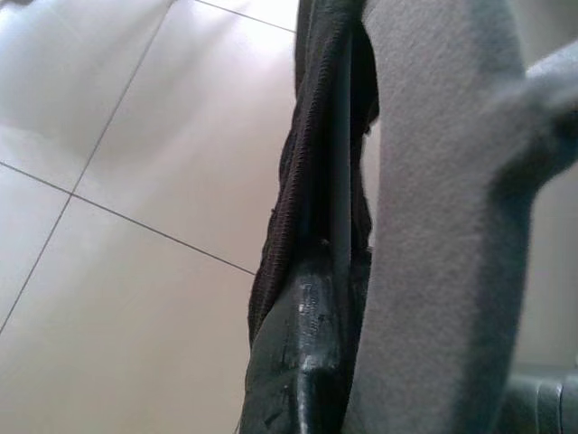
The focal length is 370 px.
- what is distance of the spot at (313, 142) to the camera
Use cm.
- The spot at (313, 142) sits 8.8 centimeters from the camera.
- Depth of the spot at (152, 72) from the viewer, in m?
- The spot at (152, 72) appears at a camera distance of 0.856 meters.
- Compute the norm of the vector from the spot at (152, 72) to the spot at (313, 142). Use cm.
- The spot at (152, 72) and the spot at (313, 142) sit about 89.4 centimeters from each other.
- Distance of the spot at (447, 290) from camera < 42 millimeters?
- No.
